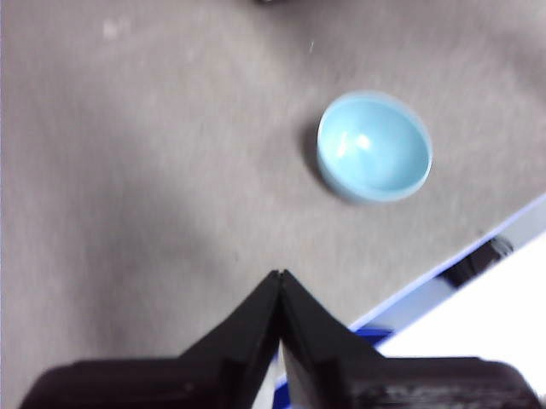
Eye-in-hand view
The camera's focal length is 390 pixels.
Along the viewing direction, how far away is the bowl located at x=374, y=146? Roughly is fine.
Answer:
442 millimeters
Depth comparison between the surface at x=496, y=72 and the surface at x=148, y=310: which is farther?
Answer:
the surface at x=496, y=72
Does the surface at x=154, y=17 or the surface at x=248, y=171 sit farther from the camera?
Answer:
the surface at x=154, y=17
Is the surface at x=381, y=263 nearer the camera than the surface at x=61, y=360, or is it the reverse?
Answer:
the surface at x=61, y=360
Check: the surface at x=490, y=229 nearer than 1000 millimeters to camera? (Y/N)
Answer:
Y
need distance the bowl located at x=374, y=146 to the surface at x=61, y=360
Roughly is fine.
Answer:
367 millimeters
